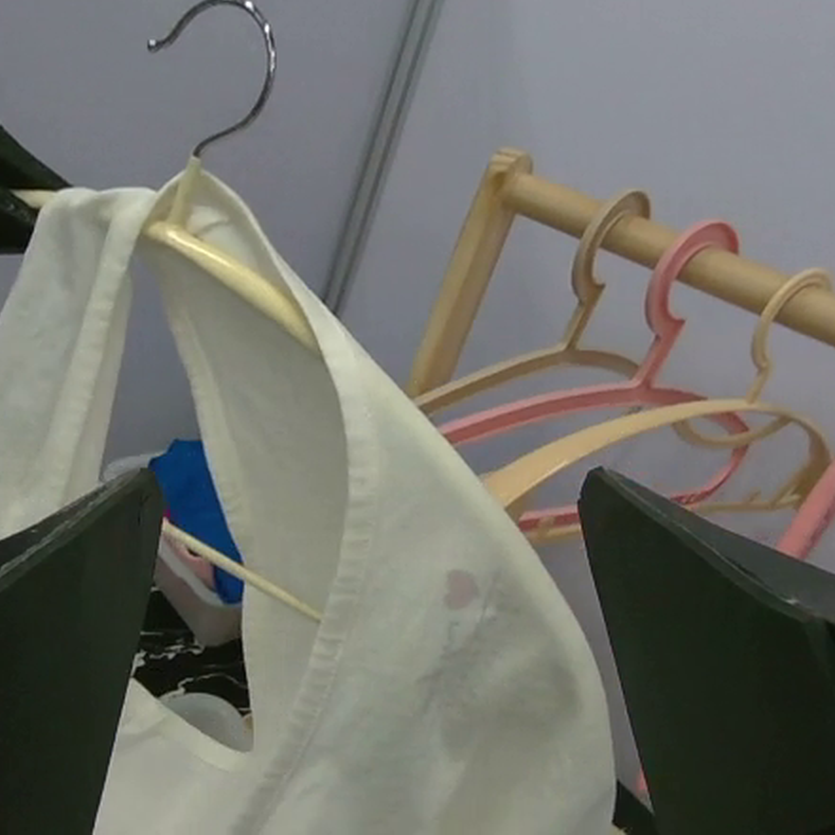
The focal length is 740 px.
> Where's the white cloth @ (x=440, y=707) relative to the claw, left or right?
The white cloth @ (x=440, y=707)? right.
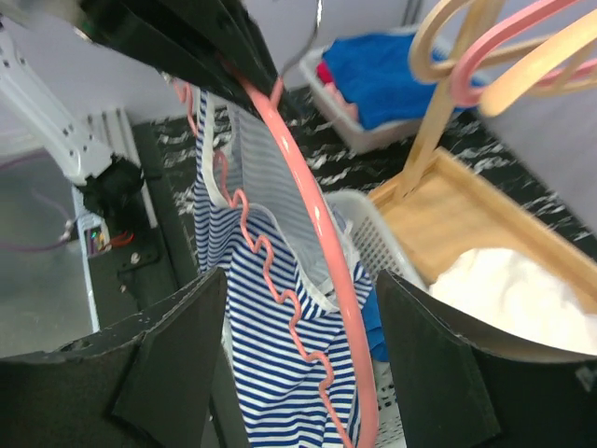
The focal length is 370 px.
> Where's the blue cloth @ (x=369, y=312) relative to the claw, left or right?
The blue cloth @ (x=369, y=312)? right.
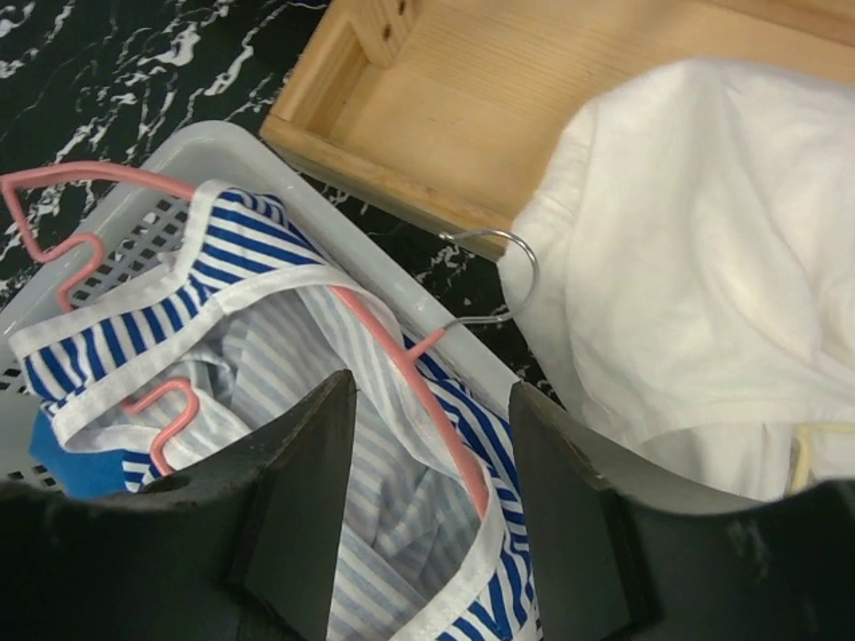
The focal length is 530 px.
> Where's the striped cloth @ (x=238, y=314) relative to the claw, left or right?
The striped cloth @ (x=238, y=314)? left.
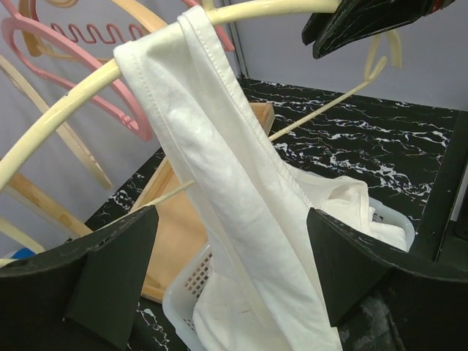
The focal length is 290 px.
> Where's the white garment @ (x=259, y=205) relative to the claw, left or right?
The white garment @ (x=259, y=205)? right.
